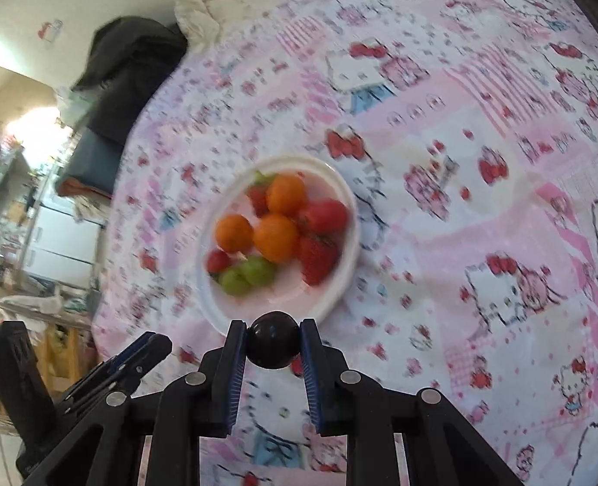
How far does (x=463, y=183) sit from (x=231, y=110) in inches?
14.42

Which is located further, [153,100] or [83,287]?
[83,287]

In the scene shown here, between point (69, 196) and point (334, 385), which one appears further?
point (69, 196)

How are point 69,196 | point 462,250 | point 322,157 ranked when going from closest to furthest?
1. point 462,250
2. point 322,157
3. point 69,196

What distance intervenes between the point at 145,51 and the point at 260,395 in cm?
121.7

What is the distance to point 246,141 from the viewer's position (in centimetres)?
33.9

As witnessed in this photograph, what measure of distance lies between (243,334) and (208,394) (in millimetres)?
40

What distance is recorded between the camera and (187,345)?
0.278 metres

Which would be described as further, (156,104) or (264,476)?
(156,104)

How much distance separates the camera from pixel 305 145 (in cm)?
27.6

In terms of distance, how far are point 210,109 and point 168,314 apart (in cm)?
36.4

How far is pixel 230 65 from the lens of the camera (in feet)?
1.519

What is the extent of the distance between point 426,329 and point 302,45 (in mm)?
429

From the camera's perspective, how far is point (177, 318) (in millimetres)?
309

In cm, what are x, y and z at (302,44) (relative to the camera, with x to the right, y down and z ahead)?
(1.5, -32.5, 35.0)

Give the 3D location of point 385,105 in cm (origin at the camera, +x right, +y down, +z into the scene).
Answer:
(8.9, -13.7, 23.2)

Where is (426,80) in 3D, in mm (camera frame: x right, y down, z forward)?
(131, -164, 210)

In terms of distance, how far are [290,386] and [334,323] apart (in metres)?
0.068

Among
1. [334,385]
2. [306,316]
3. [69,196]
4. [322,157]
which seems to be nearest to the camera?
[334,385]

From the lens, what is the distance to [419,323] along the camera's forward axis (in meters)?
0.173

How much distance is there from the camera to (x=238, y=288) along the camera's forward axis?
0.866 feet

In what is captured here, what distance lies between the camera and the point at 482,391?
0.397 feet

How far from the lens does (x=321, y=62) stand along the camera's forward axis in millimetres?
311
